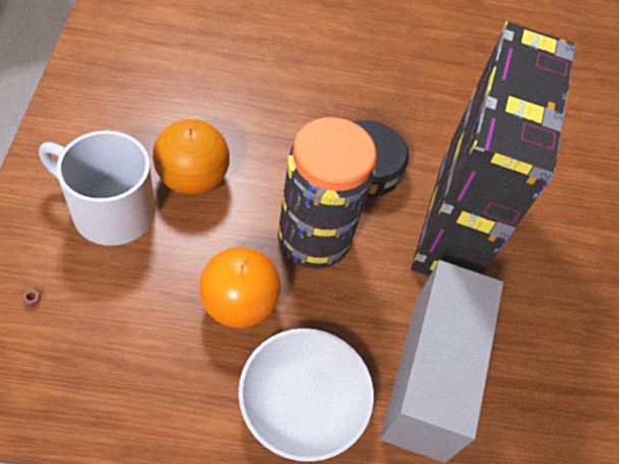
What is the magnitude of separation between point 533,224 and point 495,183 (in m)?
0.22

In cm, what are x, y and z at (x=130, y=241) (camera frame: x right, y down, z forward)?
(-17.5, 0.9, 65.2)

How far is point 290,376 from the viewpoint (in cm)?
59.4

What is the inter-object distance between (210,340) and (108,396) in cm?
9.9

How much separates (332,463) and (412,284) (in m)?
0.20

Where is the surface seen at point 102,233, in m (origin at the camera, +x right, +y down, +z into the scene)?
(-0.196, 0.001, 0.628)

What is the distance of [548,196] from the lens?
0.74m

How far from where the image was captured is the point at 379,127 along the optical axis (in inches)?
28.45

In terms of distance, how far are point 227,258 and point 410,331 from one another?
186 millimetres

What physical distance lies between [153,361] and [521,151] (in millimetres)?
362

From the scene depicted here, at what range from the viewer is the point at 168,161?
63.7 centimetres

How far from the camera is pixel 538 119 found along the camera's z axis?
525 mm

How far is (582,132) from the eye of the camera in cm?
80.5

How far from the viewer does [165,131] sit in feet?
2.13

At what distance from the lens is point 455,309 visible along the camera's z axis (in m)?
0.56

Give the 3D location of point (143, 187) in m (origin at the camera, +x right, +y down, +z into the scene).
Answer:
(-0.152, -0.041, 0.605)

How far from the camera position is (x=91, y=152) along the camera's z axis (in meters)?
0.64
